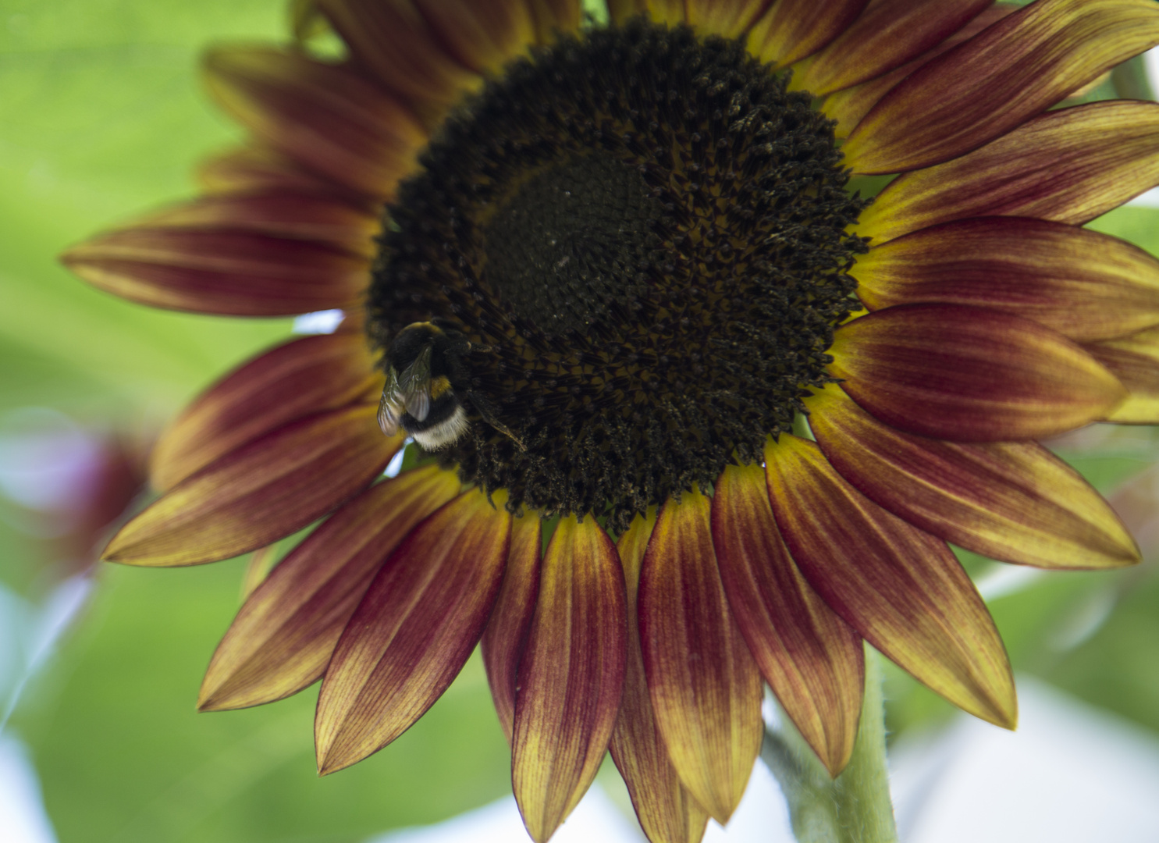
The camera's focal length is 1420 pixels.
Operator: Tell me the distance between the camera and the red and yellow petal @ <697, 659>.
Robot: about 0.161 meters
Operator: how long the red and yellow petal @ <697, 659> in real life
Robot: about 0.037 meters
